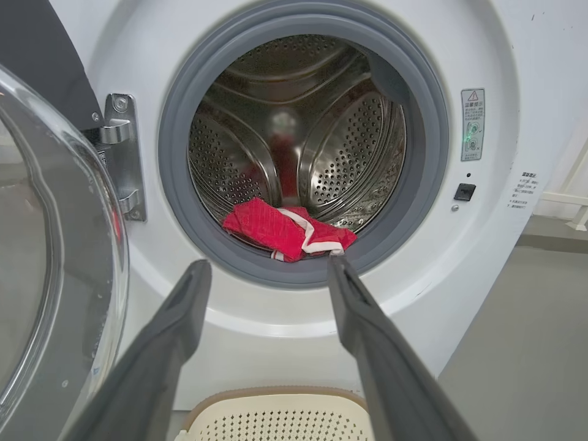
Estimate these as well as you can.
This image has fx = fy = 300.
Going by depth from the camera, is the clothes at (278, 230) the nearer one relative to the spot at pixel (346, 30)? Nope.
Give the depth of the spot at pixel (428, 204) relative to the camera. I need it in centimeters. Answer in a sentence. Measured from the camera, the spot at pixel (428, 204) is 36.7 centimeters away.
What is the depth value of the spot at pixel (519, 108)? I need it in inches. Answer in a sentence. The z-distance from the camera to the spot at pixel (519, 108) is 12.1 inches.
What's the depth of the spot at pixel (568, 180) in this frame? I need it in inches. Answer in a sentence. Looking through the camera, the spot at pixel (568, 180) is about 47.7 inches away.
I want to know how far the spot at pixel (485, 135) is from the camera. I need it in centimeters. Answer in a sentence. The spot at pixel (485, 135) sits 33.4 centimeters from the camera.
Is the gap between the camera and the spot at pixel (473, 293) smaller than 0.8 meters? Yep.
